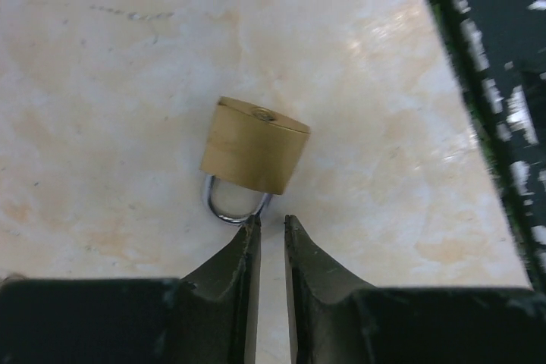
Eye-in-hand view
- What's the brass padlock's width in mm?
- roughly 36 mm
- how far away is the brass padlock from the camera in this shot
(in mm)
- roughly 124 mm
